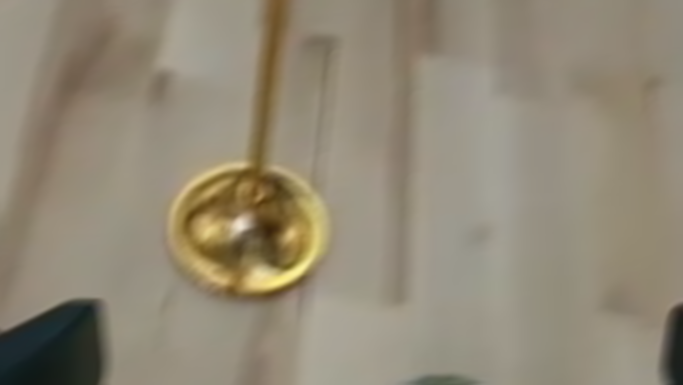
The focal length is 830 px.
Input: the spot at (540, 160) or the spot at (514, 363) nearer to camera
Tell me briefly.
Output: Going with the spot at (514, 363).
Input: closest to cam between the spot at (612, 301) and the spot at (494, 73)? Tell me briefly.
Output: The spot at (612, 301) sits closer.
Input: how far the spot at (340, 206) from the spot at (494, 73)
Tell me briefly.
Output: That's roughly 0.131 m.
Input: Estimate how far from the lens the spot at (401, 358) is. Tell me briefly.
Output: Depth: 0.345 m.
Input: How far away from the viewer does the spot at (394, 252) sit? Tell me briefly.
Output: Approximately 0.374 m.
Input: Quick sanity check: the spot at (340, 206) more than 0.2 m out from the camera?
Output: Yes.
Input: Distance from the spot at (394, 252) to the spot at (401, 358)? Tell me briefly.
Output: roughly 0.051 m
